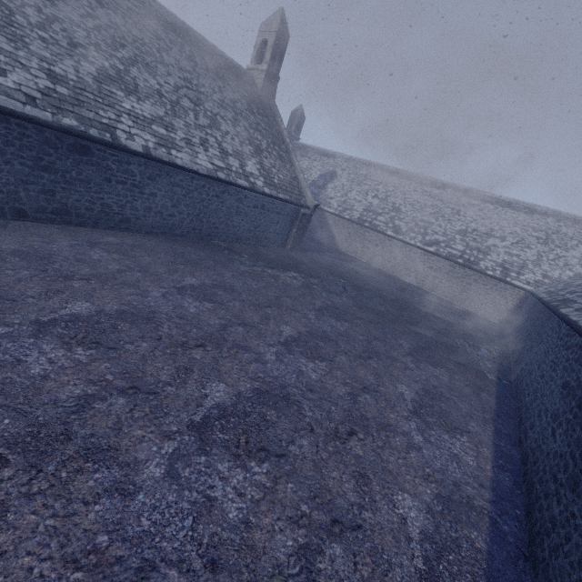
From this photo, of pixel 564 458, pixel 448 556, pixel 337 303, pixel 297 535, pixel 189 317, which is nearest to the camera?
pixel 297 535

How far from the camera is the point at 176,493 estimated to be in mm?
3262

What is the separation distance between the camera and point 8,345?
4312mm

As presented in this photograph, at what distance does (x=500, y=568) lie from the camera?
3777mm

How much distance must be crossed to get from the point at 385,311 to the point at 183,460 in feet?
36.5

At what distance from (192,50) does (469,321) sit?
21127 mm

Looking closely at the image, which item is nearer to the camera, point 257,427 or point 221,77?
point 257,427

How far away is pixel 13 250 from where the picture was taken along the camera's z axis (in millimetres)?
6816

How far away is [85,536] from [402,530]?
3621 millimetres

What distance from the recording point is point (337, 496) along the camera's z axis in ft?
12.9

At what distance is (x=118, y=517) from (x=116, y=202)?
32.8ft

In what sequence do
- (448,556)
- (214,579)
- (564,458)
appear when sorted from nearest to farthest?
(214,579)
(448,556)
(564,458)

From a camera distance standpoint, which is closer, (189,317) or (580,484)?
(580,484)

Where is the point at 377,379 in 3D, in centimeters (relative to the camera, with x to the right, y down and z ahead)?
(215, 220, 721)

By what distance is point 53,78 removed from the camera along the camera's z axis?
8.33m

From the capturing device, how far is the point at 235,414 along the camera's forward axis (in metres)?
4.61

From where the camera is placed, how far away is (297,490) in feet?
12.4

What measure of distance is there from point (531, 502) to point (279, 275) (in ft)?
32.2

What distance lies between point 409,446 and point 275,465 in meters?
2.75

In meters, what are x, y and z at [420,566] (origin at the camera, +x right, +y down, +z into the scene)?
(1.54, 3.27, 3.46)

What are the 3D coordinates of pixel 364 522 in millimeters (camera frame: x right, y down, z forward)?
(934, 2951, 3711)

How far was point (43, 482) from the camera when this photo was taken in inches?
115

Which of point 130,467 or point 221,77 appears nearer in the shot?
point 130,467
